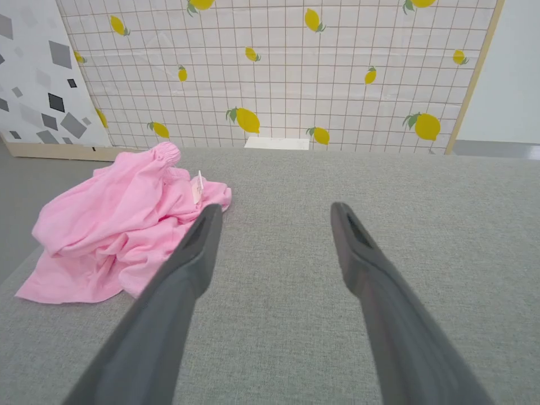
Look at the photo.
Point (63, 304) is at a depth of 25cm.
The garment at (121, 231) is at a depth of 22cm.
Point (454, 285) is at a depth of 24cm.
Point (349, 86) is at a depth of 84cm.
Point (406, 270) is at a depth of 25cm.
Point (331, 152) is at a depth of 45cm.
